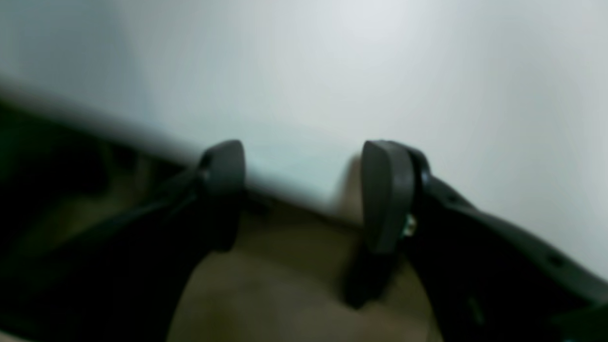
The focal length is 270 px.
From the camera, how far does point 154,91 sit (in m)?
0.13

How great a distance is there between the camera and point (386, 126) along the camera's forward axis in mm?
125

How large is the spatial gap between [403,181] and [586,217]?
0.12m

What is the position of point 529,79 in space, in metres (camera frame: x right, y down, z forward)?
(0.102, -0.041, 0.118)

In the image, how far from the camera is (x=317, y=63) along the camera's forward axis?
0.12 metres

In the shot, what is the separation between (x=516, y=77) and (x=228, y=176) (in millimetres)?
133

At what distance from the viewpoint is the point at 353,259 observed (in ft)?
0.44

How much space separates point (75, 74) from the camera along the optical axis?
0.13 meters

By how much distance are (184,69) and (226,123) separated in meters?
0.03

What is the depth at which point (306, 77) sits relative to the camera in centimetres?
12.6

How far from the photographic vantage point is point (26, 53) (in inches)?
5.32

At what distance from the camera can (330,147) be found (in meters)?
0.13

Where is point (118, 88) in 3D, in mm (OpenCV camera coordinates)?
(-93, -42, 133)

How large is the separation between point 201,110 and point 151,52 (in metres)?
0.04

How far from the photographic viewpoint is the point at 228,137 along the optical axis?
132mm

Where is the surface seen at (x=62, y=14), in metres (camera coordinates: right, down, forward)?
(-0.120, -0.078, 0.131)

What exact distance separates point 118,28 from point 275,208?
4.62 inches

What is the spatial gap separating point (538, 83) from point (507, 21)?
3.1 cm
